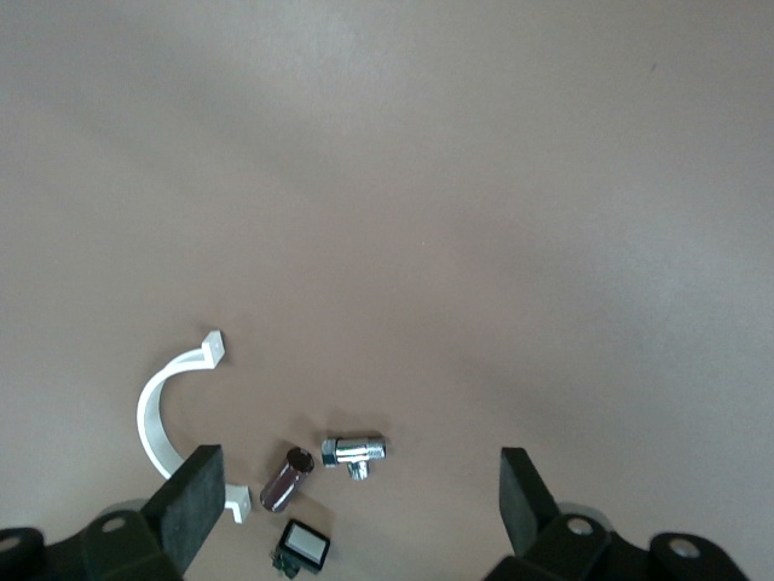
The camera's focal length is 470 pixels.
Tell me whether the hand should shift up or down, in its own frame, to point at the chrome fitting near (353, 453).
Down
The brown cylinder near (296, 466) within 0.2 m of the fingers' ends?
No
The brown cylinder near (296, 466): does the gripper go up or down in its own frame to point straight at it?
Down
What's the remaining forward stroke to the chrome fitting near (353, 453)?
Roughly 0.258 m
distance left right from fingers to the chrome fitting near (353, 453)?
Left 0.024 m
